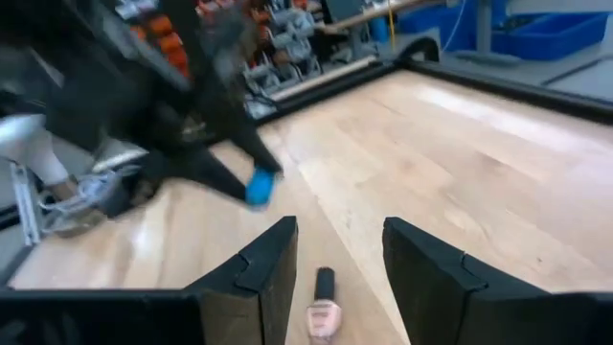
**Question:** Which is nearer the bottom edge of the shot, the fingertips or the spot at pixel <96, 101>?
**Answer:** The fingertips.

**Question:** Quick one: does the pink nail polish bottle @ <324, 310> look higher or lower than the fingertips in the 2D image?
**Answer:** Lower.

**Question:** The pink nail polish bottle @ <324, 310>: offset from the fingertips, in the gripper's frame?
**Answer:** Right 1 mm, then down 114 mm, then forward 78 mm.

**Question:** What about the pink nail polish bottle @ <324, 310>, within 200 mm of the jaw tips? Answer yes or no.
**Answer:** Yes.

